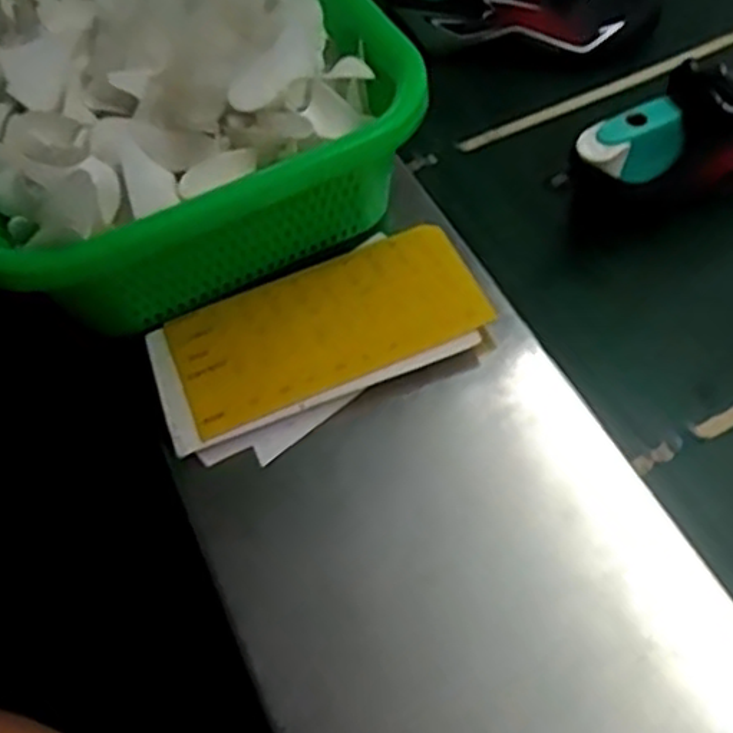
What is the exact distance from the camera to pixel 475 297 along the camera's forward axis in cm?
54.1

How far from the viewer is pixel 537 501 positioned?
0.47m

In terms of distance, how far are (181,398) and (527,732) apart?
0.27m

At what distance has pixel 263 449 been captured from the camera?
0.51 metres

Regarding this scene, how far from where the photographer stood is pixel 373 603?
17.80 inches

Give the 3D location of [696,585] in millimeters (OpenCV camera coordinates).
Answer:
(175, 116, 438)

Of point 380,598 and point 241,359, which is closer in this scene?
point 380,598

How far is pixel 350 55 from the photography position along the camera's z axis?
1.871 ft

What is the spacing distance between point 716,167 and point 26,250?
1.455ft

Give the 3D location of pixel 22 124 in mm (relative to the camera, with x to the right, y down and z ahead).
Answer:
(-210, -149, 549)

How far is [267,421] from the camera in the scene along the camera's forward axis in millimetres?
517

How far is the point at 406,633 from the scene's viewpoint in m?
0.44

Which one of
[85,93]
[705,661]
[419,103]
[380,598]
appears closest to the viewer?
[705,661]

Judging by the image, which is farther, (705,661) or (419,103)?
(419,103)

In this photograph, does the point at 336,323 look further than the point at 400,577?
Yes

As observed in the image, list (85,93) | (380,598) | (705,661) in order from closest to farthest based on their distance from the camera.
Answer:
1. (705,661)
2. (380,598)
3. (85,93)

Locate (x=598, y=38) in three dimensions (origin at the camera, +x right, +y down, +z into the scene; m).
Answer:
(0.199, -0.281, 0.712)

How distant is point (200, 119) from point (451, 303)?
196 millimetres

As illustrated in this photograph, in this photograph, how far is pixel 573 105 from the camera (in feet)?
2.34

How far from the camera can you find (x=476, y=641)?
1.416 ft

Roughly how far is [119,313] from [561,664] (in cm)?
32.3

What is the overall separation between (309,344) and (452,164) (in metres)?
0.23

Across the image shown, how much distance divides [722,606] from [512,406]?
0.525ft
